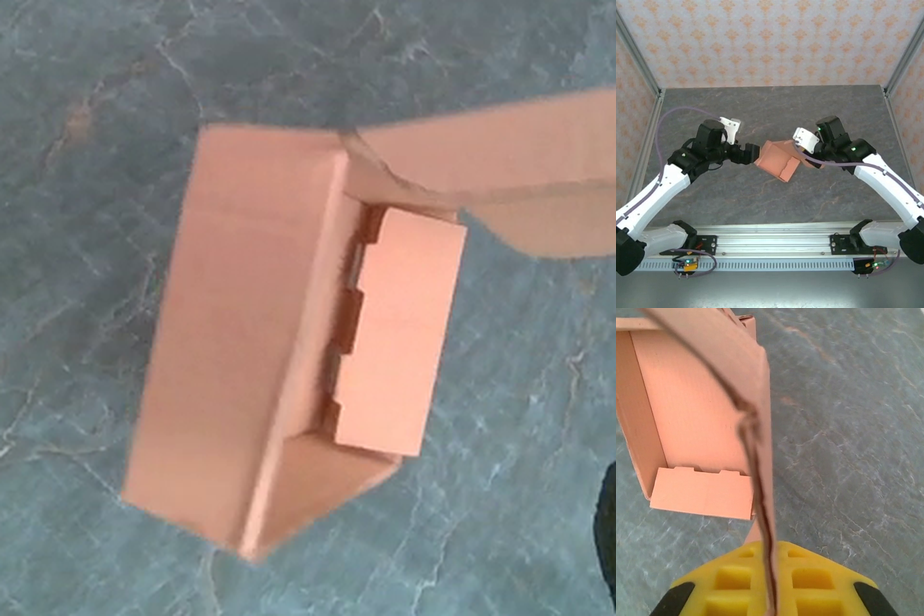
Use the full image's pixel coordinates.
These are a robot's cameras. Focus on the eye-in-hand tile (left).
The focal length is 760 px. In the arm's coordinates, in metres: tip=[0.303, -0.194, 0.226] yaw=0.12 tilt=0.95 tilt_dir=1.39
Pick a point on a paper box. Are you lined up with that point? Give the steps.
Paper box: pixel (268, 357)
Spot straight below the gripper: (26, 537)
Error right in the image ≈ 0.037 m
Error up in the image ≈ 0.037 m
Image right, in the arm's axes = (cos(yaw), sin(yaw)) = (cos(0.12), sin(0.12)) = (0.993, 0.120)
Image up, in the arm's axes = (-sin(yaw), cos(yaw)) = (-0.120, 0.993)
Move = error right × image right + error up × image up = 0.037 × (0.993, 0.120) + 0.037 × (-0.120, 0.993) = (0.032, 0.041) m
Target = tip + move = (0.303, -0.194) + (0.032, 0.041) = (0.335, -0.153) m
Distance to move = √(0.032² + 0.041²) = 0.052 m
Lined up (within 0.02 m)? 0.052 ≥ 0.02, so no
